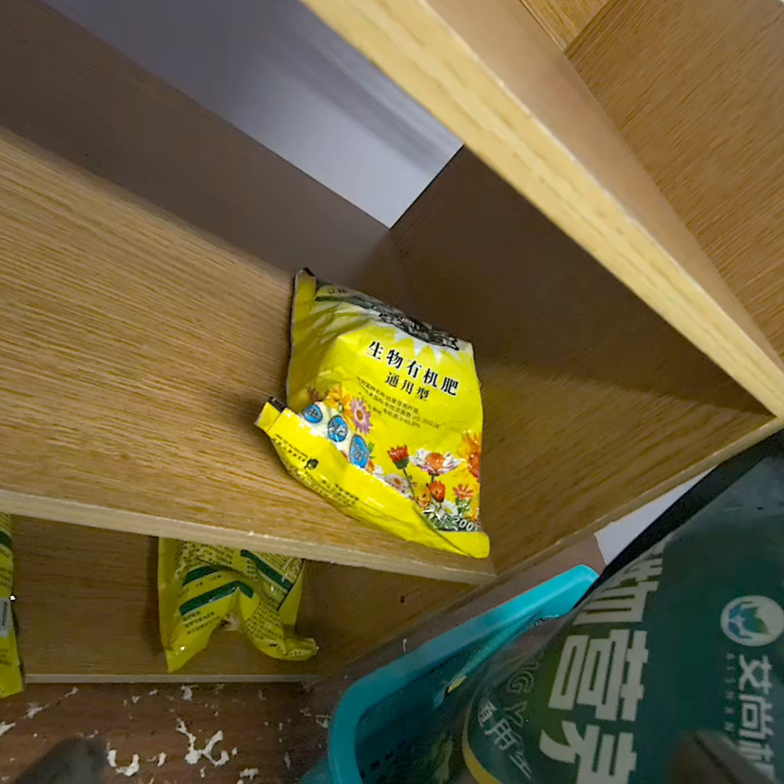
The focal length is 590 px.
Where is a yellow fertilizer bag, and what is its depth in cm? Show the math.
Position in the image: (377, 432)
Edge pixels: (351, 515), (429, 326)
Span in pixels = sqrt((429 - 351)**2 + (515 - 326)**2) = 204 px
Actual span ~ 9.2 cm
Distance = focal length * actual span / span in pixels = 590 * 9.2 / 204 = 26.6 cm
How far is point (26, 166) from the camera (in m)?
0.231
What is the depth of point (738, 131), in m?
0.273
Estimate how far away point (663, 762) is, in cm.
20.0
